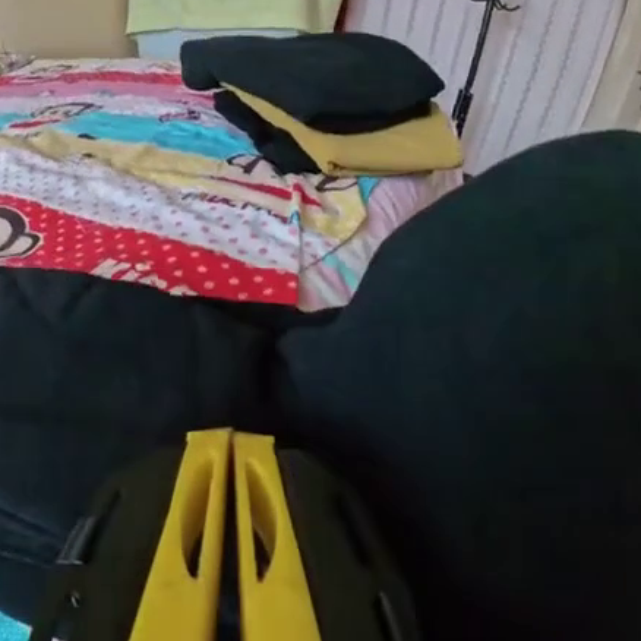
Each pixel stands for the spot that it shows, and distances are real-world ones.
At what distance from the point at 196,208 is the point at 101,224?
0.11 meters

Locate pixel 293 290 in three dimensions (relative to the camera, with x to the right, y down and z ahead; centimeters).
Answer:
(-2.3, -2.6, 36.7)

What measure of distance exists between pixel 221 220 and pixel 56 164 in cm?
33.8

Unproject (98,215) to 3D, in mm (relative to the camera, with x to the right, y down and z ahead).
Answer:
(-250, -137, 445)

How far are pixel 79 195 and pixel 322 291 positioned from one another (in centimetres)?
34.8

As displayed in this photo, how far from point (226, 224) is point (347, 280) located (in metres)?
0.14

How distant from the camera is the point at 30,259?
37.3 cm

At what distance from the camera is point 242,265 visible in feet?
1.27

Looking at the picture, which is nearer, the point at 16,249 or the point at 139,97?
the point at 16,249

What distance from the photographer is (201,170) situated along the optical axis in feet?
1.86

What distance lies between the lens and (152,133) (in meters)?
0.67

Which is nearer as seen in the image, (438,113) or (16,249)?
(16,249)

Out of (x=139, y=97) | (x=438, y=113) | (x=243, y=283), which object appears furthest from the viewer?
(x=139, y=97)

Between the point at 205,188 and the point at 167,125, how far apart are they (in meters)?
0.30

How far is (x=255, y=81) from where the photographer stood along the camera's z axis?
24.01 inches

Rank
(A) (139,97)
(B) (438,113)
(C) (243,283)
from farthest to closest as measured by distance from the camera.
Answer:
(A) (139,97) → (B) (438,113) → (C) (243,283)

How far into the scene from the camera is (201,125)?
71.2 cm

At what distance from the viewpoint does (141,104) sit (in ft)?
2.59

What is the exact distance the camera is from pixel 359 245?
0.48 m

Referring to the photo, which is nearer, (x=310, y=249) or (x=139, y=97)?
(x=310, y=249)

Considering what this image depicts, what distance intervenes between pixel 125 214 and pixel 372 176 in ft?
1.13

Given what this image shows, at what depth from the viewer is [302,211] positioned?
0.48 m

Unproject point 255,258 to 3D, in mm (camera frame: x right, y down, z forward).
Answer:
(-61, -61, 400)
